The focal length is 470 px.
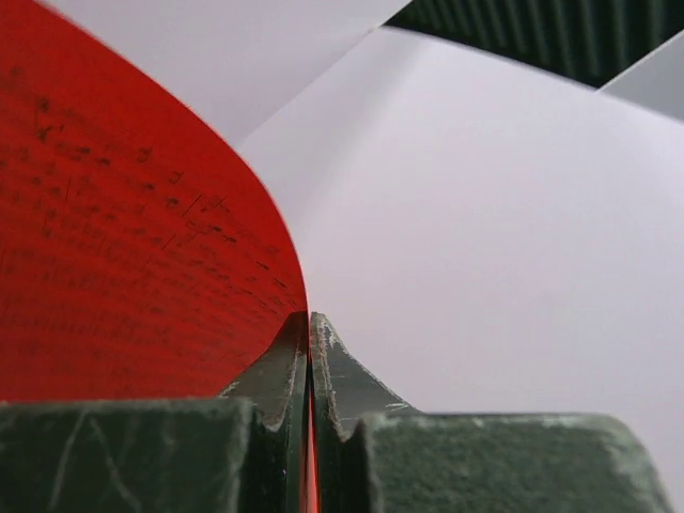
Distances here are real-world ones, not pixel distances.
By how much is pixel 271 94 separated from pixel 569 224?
0.485m

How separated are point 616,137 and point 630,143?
0.047 feet

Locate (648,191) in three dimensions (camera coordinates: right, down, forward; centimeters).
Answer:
(24.0, -5.1, 37.8)

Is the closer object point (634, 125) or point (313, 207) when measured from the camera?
point (634, 125)

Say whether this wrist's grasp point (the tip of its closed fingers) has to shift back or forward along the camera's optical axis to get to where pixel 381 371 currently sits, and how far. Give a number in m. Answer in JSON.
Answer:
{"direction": "forward", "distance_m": 0.267}

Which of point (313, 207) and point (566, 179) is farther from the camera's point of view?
point (313, 207)

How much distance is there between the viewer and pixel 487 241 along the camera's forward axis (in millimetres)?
439

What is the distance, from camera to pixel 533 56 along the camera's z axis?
7.778 ft

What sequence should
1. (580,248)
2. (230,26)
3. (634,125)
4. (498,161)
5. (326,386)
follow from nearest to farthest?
(326,386), (580,248), (634,125), (498,161), (230,26)

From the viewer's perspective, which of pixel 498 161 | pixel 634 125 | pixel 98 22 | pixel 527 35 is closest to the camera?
pixel 634 125

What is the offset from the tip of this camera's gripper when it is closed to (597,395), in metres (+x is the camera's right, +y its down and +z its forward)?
(0.187, 0.068, 0.180)

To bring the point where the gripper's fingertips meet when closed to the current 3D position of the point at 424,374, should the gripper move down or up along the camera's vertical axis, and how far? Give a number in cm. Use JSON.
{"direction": "down", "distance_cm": 7.2}

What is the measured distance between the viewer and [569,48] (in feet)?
7.058

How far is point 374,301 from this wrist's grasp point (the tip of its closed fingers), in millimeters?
315

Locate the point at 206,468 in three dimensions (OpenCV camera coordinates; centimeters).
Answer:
(-0.9, 1.4, 3.0)

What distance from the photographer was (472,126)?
0.517 meters

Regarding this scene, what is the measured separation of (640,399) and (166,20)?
0.636 m

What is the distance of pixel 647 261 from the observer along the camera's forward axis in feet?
1.157

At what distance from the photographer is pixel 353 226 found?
527mm

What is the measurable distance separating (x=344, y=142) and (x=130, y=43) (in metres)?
0.303

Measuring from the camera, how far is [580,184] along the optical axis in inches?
16.27

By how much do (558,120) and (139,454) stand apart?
0.503 m

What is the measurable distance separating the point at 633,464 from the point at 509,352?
368 mm

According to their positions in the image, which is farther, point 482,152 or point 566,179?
point 482,152

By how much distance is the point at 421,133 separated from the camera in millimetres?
551

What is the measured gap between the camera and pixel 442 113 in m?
0.550

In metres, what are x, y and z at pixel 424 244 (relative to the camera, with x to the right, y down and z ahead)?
(0.082, -0.012, 0.471)
